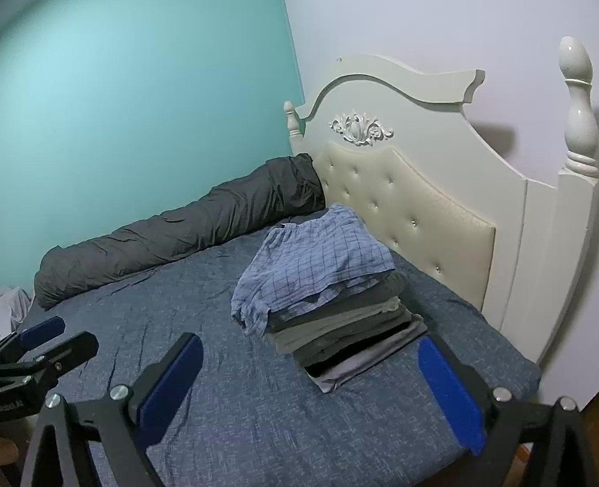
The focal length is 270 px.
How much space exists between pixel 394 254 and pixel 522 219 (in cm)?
46.0

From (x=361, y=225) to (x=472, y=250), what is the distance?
0.256m

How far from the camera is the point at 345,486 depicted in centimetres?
28.3

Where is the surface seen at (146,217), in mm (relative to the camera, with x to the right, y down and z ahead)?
(-885, -155, 1392)

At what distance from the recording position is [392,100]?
58.7 centimetres

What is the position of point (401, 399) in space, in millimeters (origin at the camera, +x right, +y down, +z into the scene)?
(179, 275, 397)

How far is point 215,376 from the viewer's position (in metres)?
0.576

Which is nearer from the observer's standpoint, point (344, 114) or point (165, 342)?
point (165, 342)

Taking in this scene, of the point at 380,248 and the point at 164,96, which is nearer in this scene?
the point at 380,248

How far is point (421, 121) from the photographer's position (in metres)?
0.529

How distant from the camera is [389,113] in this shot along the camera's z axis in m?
0.621

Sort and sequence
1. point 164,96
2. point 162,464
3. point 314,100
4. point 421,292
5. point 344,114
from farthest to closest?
1. point 164,96
2. point 314,100
3. point 344,114
4. point 421,292
5. point 162,464

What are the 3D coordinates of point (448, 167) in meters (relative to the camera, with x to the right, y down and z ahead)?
(0.319, -0.167, 0.504)

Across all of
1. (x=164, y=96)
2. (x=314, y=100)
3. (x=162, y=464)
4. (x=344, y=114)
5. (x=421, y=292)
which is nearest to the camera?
(x=162, y=464)

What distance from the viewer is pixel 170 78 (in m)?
1.153

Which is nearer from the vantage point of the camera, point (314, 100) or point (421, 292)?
point (421, 292)

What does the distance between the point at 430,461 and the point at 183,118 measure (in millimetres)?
1642

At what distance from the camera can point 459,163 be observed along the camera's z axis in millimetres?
470

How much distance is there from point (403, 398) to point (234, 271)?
79.2 centimetres

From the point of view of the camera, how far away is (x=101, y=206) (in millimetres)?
1279

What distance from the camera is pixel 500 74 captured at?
35.0cm

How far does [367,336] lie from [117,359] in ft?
2.456

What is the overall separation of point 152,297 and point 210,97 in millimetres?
1058
